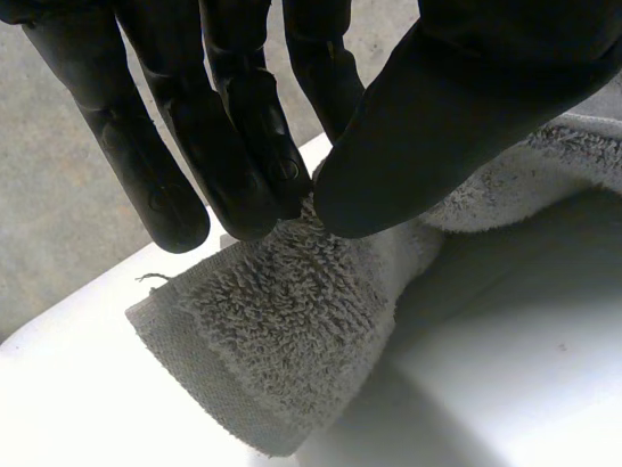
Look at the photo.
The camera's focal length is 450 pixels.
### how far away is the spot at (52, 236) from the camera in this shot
66.6cm

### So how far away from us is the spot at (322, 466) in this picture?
25.6cm

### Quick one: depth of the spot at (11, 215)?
63.9cm

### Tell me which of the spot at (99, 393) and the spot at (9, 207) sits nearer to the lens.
the spot at (99, 393)

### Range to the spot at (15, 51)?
59.2cm

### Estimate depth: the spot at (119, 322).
55.3cm

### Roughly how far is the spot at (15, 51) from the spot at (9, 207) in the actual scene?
21.6cm

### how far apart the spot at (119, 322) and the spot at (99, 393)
11.4cm

